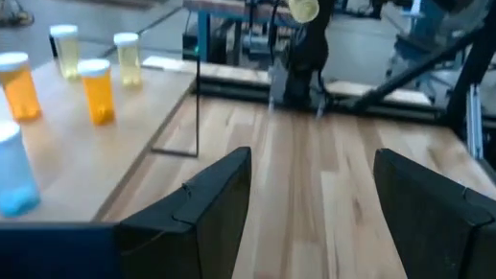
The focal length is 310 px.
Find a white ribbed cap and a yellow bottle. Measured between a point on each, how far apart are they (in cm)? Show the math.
White ribbed cap: pixel (93, 68), depth ≈ 28.3 cm
Yellow bottle: pixel (8, 62), depth ≈ 27.4 cm
Gap in the image plane ≈ 7.1 cm
Depth gap = 28.3 − 27.4 = 0.9 cm
Total distance = √(gap in the image plane² + depth gap²) = √(7.1² + 0.9²) = 7.2 cm
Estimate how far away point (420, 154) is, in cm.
60.1
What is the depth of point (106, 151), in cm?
27.8
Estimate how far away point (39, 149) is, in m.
0.268
